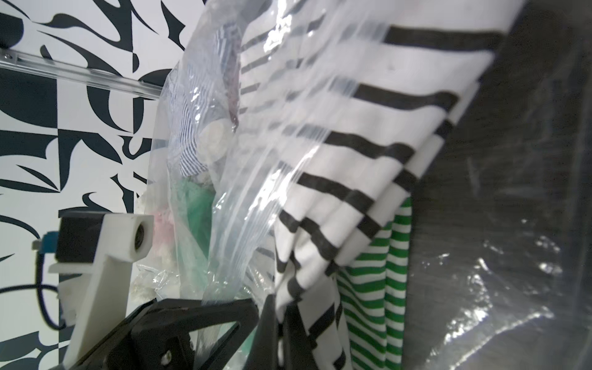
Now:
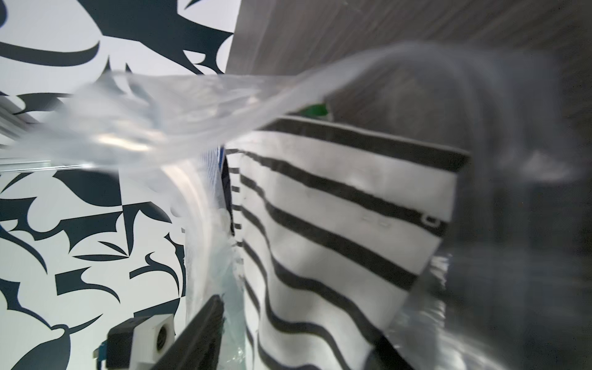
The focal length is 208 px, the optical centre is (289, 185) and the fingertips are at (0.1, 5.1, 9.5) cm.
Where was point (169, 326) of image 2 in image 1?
[148, 227]
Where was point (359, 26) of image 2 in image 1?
out of view
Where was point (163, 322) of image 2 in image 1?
[143, 218]
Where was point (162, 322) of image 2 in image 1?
[141, 216]
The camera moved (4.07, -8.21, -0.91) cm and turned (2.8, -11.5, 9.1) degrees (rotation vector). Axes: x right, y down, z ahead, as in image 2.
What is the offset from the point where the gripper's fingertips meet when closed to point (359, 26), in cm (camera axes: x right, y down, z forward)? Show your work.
In image 1: out of view, so can't triangulate
Depth by eye ≈ 10.2 cm
Right of the camera ≈ 3.5 cm
Down from the camera ≈ -7.3 cm
Offset = (right, down, depth) − fingertips = (3.5, -7.3, 10.2) − (0.1, 5.1, 9.5) = (3.4, -12.4, 0.7) cm
Is that point where the fingertips would close? no
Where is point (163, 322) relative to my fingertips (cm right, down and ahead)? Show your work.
In image 1: (143, 218)
Lens distortion: small
Without the rotation = (143, 218) rotated by (-2.8, 11.5, -9.1) degrees = (204, 242)
Parallax in y = 242 − 322 = -80 px
Pixels from centre = 242 − 185 = 57 px
Depth = (focal length × move down − pixels from centre × move ahead) ÷ parallax = (208 × (-8.21) − 57 × (-0.91)) ÷ (-80) = (-1707.68 − (-51.87)) ÷ (-80) = -1655.81 ÷ (-80) = 20.7 cm
Right of the camera ≈ -12.5 cm
Down from the camera ≈ 12.8 cm
Offset = (right, down, depth) − fingertips = (-12.5, 12.8, 20.7) − (0.1, 5.1, 9.5) = (-12.6, 7.7, 11.2) cm
Is that point where the fingertips would close? no
